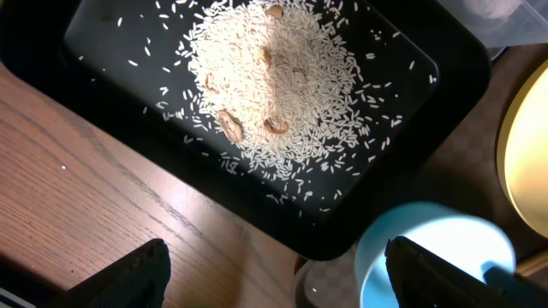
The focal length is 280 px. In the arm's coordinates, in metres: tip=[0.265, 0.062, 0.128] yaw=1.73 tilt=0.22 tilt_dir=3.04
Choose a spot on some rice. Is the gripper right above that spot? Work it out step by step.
Rice: pixel (270, 77)
Going straight down, the gripper lands at: (266, 156)
Offset right in the image: about 0.003 m
Offset up in the image: about 0.062 m
Image right, in the arm's axes = (cos(yaw), sin(yaw)) = (cos(1.73), sin(1.73)) = (-0.159, 0.987)
Image up, in the arm's axes = (-sin(yaw), cos(yaw)) = (-0.987, -0.159)
Move = offset right * image right + offset up * image up = 0.003 * (-0.159, 0.987) + 0.062 * (-0.987, -0.159) = (-0.062, -0.007) m
Target = tip + move = (0.265, 0.062) + (-0.062, -0.007) = (0.203, 0.055) m
Distance to move = sqrt((-0.062)^2 + (-0.007)^2) = 0.062 m
Lined up (within 0.02 m)? 0.062 >= 0.02, so no
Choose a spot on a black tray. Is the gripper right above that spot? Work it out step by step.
Black tray: pixel (110, 80)
Going straight down, the gripper lands at: (266, 156)
Offset right in the image: about -0.118 m
Offset up in the image: about 0.059 m
Image right, in the arm's axes = (cos(yaw), sin(yaw)) = (cos(1.73), sin(1.73)) = (-0.159, 0.987)
Image up, in the arm's axes = (-sin(yaw), cos(yaw)) = (-0.987, -0.159)
Move = offset right * image right + offset up * image up = -0.118 * (-0.159, 0.987) + 0.059 * (-0.987, -0.159) = (-0.039, -0.126) m
Target = tip + move = (0.265, 0.062) + (-0.039, -0.126) = (0.226, -0.064) m
Distance to move = sqrt((-0.039)^2 + (-0.126)^2) = 0.132 m
Lined up (within 0.02 m)? 0.132 >= 0.02, so no
